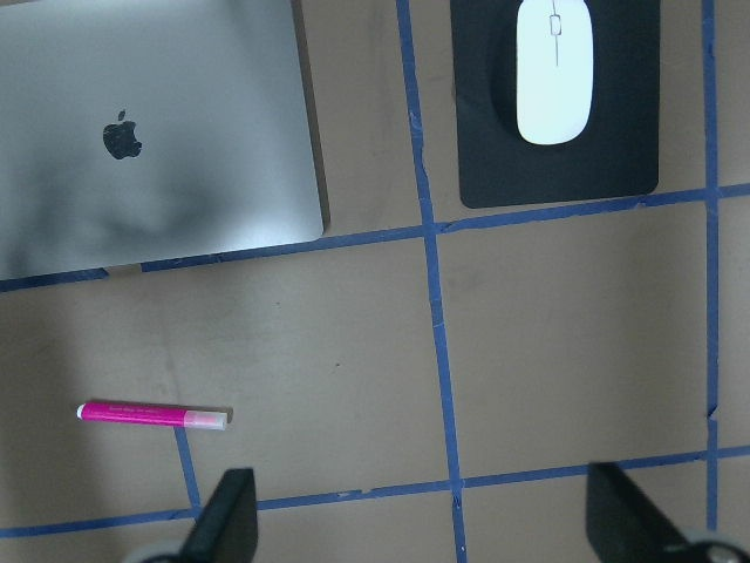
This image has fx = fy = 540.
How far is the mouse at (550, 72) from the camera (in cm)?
41.9
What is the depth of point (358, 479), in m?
0.509
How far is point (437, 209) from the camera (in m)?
0.459
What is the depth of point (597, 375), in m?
0.488
